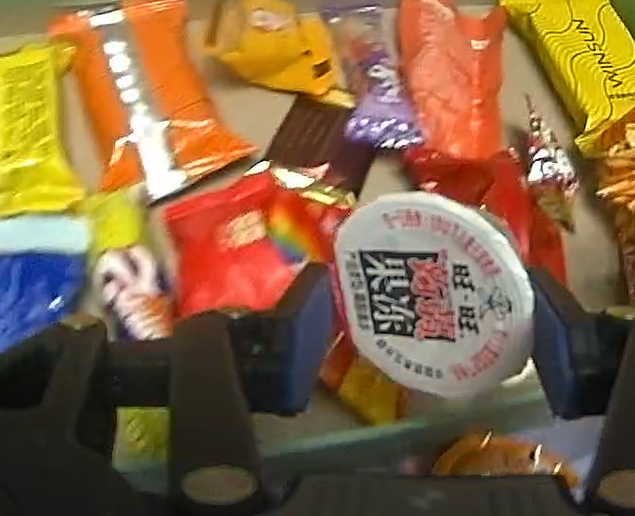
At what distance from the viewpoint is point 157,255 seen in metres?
0.256

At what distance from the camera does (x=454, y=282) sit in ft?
0.448

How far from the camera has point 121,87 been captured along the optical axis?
29.0cm

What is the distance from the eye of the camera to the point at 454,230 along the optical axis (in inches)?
5.25

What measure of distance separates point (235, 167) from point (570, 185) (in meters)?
0.142

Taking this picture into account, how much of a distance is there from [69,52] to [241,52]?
0.281 feet

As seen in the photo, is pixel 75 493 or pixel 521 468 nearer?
pixel 75 493

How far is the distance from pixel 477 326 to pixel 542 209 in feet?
0.489

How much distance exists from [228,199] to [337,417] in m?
0.092

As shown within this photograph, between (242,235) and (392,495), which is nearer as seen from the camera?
(392,495)

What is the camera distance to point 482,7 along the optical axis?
0.369m

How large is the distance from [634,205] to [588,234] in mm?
30

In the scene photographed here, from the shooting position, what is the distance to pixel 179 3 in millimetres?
326

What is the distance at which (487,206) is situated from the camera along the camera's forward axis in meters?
0.258

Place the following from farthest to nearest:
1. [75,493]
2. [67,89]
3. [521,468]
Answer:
1. [67,89]
2. [521,468]
3. [75,493]

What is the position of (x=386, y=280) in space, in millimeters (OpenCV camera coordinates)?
(14, 5, 145)

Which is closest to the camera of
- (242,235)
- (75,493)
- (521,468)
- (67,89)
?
(75,493)

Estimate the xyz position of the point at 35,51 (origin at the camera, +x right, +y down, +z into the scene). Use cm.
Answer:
(-13.2, -8.8, 29.9)

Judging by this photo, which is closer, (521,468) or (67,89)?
(521,468)

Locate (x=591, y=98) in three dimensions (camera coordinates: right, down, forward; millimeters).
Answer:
(128, -73, 308)

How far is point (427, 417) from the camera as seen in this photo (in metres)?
0.200

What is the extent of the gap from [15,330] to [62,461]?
0.598ft

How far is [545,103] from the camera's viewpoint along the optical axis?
335 mm
